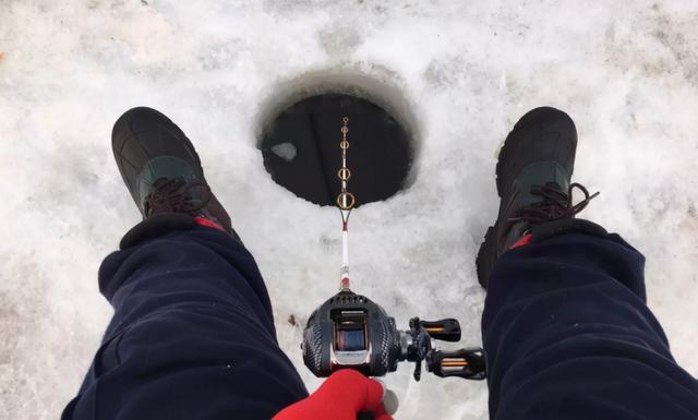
Input: what's the real distance the point at x=23, y=274 to the ice fishing hole at x=321, y=148
[a] 222 millimeters [b] 319 millimeters [c] 459 millimeters
Output: [c] 459 millimeters
Input: Range to the winter boot at x=534, y=186?
[a] 1124 millimeters [b] 1977 millimeters
Output: [a] 1124 millimeters
Input: What's the depth to the ice fishing hole?
[a] 1263 millimeters [b] 860 millimeters [c] 586 millimeters
Output: [a] 1263 millimeters
Input: Q: distance between the winter boot at x=534, y=186 and the point at x=82, y=303?
[a] 1099 millimeters [b] 628 millimeters
Output: [b] 628 millimeters
Input: How much distance separates the camera from the point at x=491, y=127?
[a] 1200 millimeters [b] 2421 millimeters
Output: [a] 1200 millimeters
